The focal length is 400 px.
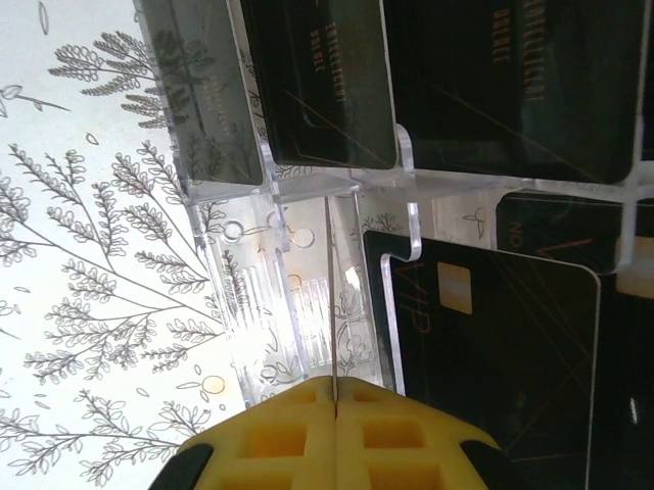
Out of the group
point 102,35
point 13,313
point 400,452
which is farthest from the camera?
point 13,313

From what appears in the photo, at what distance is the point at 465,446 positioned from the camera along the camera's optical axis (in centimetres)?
6.1

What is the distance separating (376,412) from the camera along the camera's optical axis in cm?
7.3

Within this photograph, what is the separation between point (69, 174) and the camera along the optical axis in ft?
0.43

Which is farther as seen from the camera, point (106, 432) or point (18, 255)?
point (106, 432)

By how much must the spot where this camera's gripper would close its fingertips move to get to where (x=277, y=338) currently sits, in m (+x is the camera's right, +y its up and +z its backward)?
(-0.022, -0.002, -0.068)

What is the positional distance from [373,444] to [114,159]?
0.394 ft

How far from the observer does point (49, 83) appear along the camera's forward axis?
0.405ft

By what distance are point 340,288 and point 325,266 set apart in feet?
0.03

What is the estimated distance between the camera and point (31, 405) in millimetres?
154

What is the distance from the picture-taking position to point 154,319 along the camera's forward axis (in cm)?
15.1

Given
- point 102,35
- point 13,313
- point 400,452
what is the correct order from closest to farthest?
point 400,452 → point 102,35 → point 13,313

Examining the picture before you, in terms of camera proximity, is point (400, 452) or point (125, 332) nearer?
point (400, 452)

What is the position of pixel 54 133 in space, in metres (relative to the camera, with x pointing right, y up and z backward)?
(-0.089, 0.036, -0.128)

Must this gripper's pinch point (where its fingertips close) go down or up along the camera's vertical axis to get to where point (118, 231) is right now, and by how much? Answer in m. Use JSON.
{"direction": "up", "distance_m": 0.040}

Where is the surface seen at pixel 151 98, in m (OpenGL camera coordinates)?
(-0.058, 0.048, -0.129)

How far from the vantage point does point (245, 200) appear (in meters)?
0.14

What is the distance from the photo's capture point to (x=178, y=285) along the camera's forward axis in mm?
149

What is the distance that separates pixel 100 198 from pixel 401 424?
0.12m

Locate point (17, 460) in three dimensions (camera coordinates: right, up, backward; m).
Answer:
(-0.126, -0.087, -0.159)

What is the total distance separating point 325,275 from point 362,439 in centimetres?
9.3

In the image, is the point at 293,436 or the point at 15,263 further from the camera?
the point at 15,263

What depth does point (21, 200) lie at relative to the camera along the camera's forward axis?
132mm

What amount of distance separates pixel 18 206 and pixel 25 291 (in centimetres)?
3.1

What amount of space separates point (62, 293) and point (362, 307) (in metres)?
0.11

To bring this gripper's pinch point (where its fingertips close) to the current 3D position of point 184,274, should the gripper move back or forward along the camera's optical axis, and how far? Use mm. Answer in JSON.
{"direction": "forward", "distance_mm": 54}

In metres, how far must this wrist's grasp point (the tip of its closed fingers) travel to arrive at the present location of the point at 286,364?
0.08
